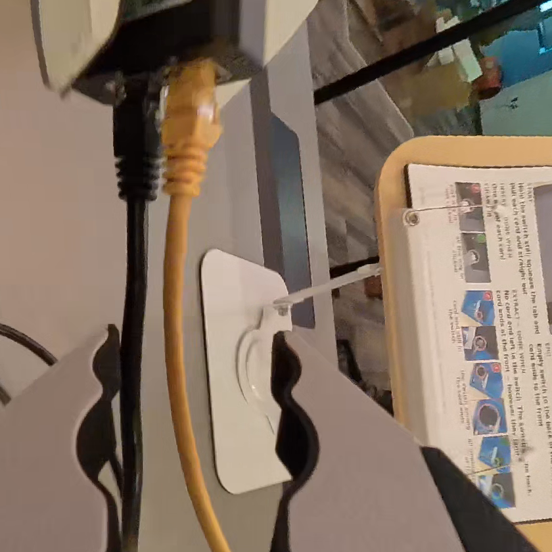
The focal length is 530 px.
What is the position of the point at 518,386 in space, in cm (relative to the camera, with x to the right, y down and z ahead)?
(18.7, 9.3, 44.1)

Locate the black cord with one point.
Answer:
[132,300]

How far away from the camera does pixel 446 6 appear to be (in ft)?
17.913

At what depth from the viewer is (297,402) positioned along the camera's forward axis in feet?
0.334

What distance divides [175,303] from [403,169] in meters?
0.363

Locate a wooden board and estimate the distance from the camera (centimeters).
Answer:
(397, 307), 42.8 centimeters

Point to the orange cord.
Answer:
(173,300)

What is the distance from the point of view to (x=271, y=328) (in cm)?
56.9

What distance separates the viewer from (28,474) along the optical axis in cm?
7.5

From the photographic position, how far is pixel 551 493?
0.423 metres

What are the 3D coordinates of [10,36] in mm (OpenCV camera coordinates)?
(-173, -149, 357)

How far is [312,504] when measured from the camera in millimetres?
77

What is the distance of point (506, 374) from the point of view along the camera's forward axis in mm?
440

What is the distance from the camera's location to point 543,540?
0.412 m
